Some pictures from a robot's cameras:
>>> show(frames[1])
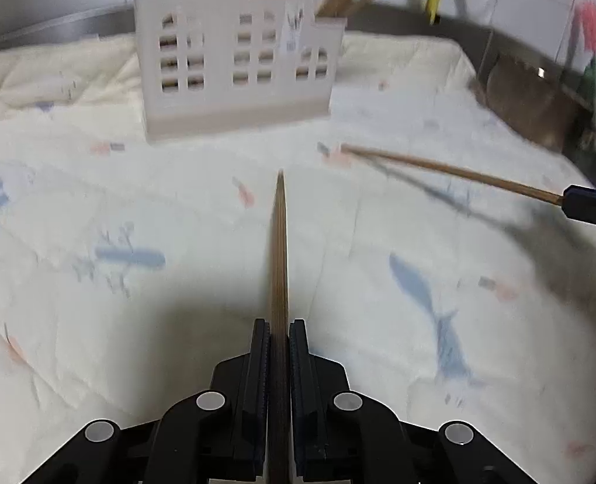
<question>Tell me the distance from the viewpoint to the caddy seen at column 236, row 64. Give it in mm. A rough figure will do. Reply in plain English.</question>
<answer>275 mm from the camera.</answer>
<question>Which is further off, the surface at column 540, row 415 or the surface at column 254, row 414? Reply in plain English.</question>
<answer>It would be the surface at column 540, row 415.</answer>
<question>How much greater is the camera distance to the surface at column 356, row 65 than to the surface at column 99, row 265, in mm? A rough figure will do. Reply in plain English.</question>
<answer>Around 247 mm, I think.</answer>
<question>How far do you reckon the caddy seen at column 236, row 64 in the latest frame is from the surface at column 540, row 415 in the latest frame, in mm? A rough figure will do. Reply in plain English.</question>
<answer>roughly 340 mm</answer>
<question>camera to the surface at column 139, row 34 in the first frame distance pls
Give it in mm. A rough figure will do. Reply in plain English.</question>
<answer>227 mm, roughly.</answer>
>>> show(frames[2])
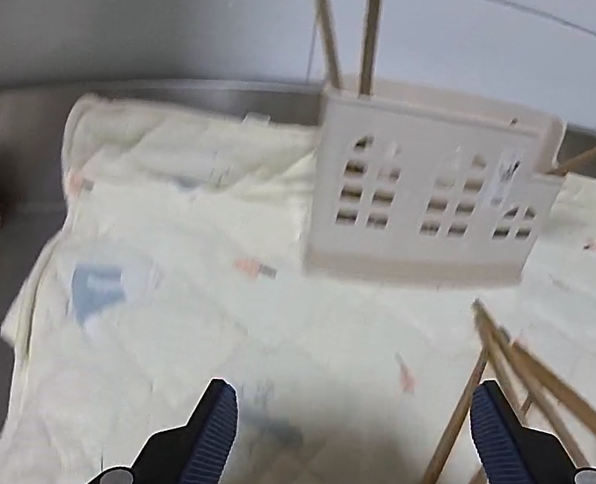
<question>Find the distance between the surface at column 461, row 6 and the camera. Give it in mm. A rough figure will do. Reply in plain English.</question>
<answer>Its depth is about 364 mm.</answer>
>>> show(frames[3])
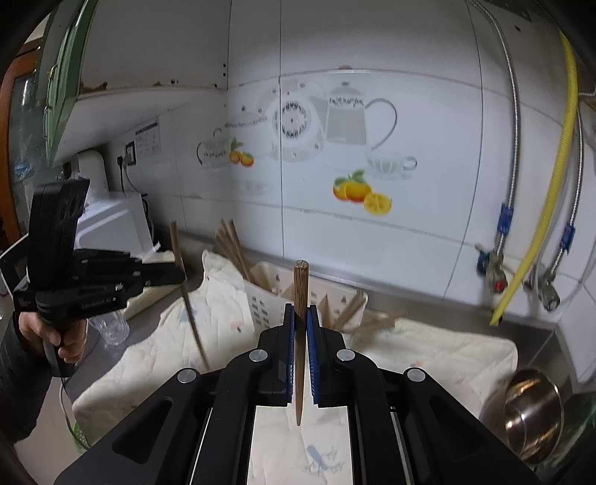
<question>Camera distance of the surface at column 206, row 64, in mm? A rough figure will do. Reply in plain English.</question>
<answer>Roughly 294 mm.</answer>
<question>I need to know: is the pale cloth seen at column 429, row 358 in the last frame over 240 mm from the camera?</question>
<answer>Yes.</answer>
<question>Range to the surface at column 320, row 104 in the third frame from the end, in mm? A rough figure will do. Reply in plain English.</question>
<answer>Estimated at 350 mm.</answer>
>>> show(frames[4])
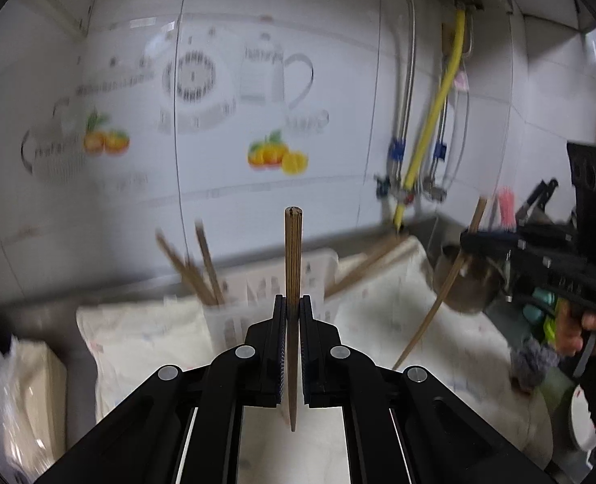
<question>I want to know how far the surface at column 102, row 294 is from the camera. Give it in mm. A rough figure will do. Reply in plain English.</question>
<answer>Maybe 276 mm.</answer>
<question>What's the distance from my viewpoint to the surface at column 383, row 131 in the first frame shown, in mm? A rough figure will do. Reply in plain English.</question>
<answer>Roughly 361 mm.</answer>
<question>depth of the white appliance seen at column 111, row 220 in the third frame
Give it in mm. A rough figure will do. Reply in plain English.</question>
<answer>About 458 mm.</answer>
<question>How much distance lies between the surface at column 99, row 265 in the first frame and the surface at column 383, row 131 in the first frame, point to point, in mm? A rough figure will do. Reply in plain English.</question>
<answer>That's roughly 298 mm.</answer>
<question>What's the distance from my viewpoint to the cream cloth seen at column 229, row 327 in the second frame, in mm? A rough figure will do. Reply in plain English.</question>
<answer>298 mm or so.</answer>
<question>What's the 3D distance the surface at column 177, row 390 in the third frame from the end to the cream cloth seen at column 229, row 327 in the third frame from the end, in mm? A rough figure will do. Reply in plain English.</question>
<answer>I get 60 mm.</answer>
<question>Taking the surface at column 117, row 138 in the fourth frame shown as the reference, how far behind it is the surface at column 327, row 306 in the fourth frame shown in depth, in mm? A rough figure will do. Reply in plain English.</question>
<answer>About 112 mm.</answer>
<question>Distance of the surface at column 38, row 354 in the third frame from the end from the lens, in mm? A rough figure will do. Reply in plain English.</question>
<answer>Depth: 254 mm.</answer>
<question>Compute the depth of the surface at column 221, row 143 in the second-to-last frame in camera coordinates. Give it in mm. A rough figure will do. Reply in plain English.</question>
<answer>It's roughly 426 mm from the lens.</answer>
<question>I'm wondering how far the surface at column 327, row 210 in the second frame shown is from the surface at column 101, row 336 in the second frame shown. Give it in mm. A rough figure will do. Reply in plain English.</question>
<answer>175 mm or so.</answer>
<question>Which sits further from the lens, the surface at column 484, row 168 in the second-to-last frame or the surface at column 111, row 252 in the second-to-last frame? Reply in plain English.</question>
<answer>That's the surface at column 484, row 168 in the second-to-last frame.</answer>
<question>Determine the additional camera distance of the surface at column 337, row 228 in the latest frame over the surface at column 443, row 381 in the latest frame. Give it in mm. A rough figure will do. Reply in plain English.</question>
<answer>Around 174 mm deeper.</answer>
